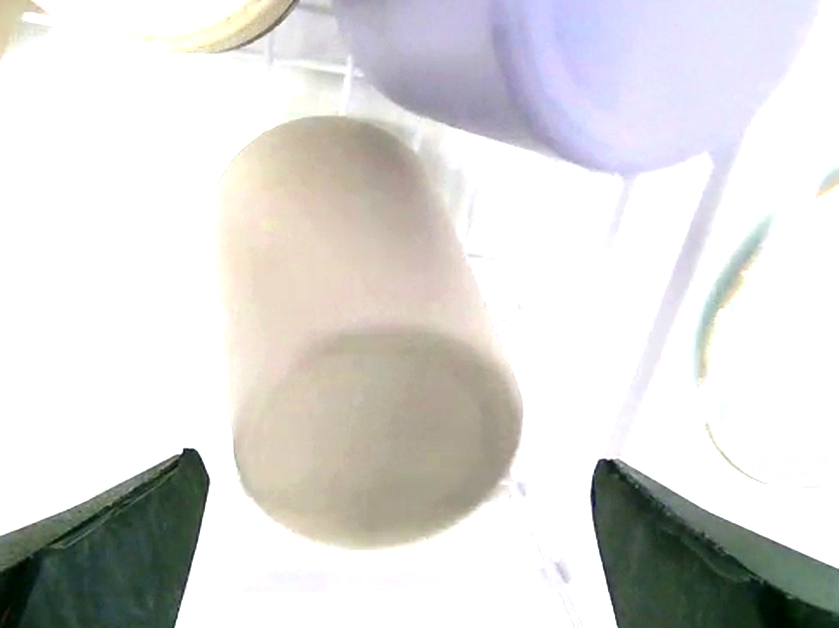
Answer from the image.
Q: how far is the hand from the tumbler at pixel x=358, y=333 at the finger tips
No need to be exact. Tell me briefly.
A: approx 4 centimeters
